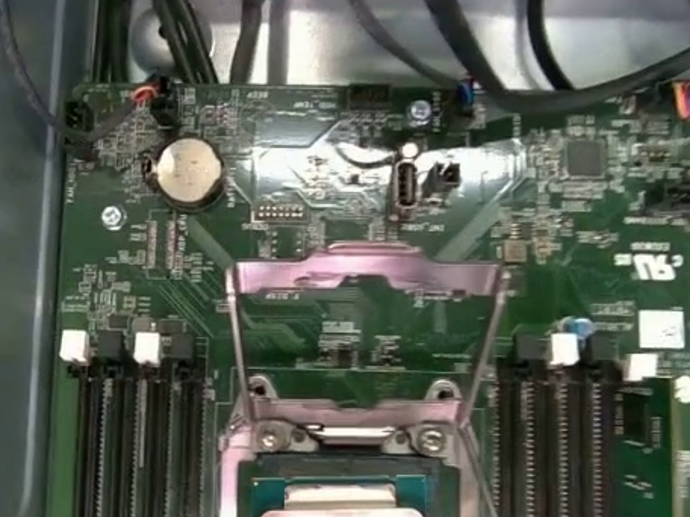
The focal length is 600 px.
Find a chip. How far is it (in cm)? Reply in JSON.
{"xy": [583, 153], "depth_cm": 18.7}
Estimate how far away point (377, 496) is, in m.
0.154
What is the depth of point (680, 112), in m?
0.171
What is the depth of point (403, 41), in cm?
20.4
